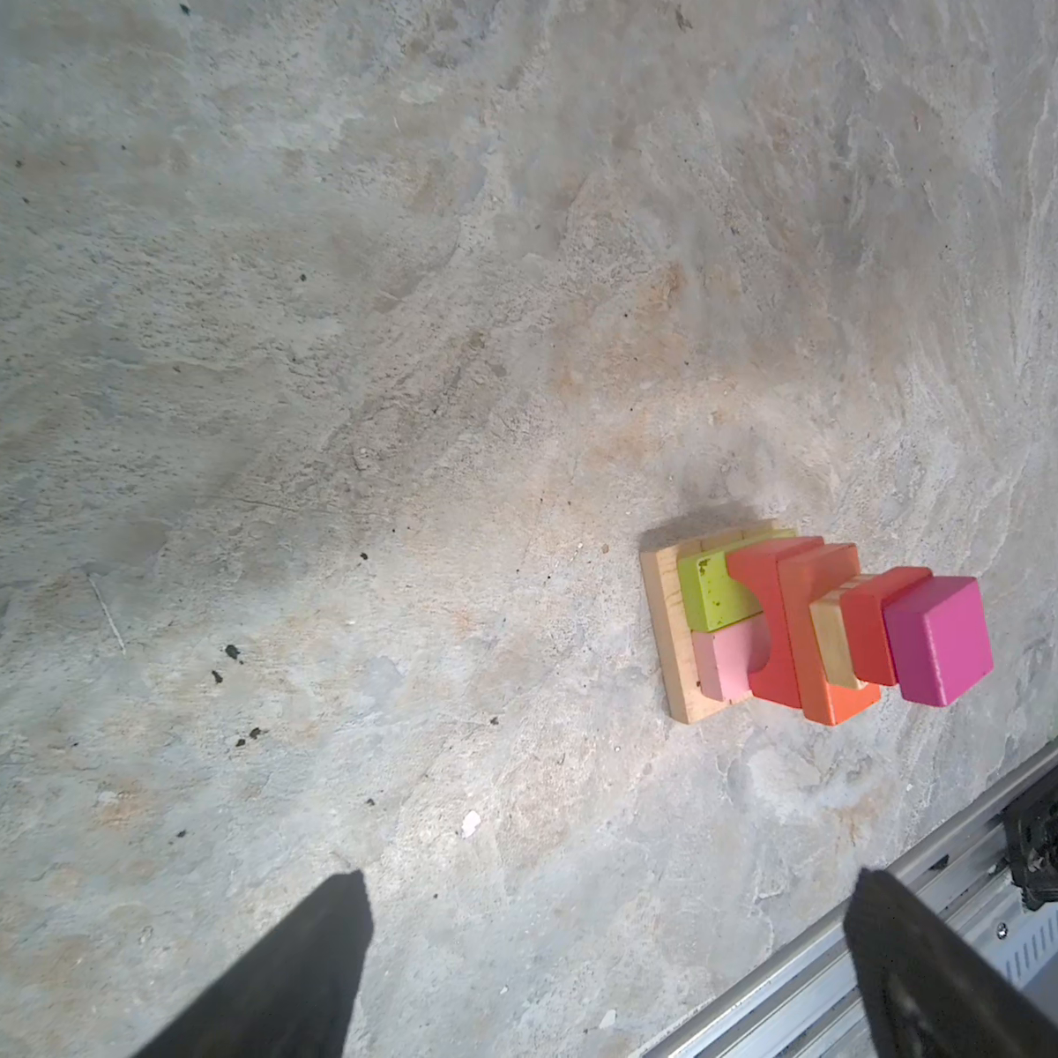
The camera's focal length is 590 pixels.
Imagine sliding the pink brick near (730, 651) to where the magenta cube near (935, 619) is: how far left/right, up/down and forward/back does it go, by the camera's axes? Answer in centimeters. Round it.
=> Right: 5 cm / up: 2 cm / back: 8 cm
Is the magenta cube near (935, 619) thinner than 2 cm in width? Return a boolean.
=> False
